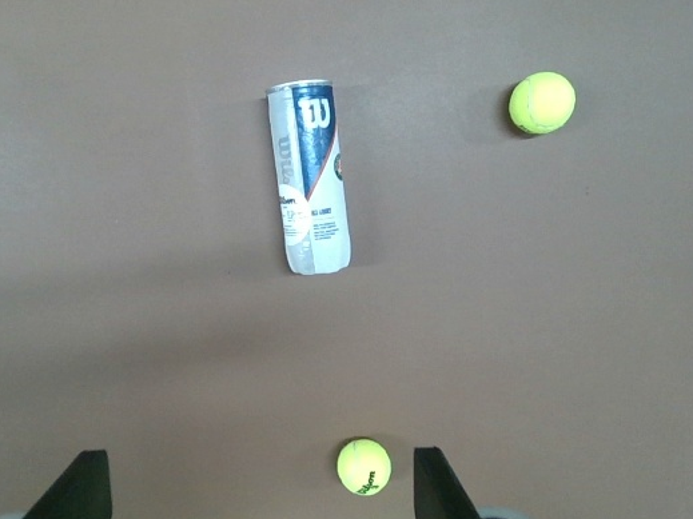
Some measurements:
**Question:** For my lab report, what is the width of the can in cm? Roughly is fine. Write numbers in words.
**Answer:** Seven centimetres

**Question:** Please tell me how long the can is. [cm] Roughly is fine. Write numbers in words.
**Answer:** Twenty-one centimetres

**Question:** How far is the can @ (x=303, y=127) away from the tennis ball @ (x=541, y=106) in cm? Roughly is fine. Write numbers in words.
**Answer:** Twenty-six centimetres

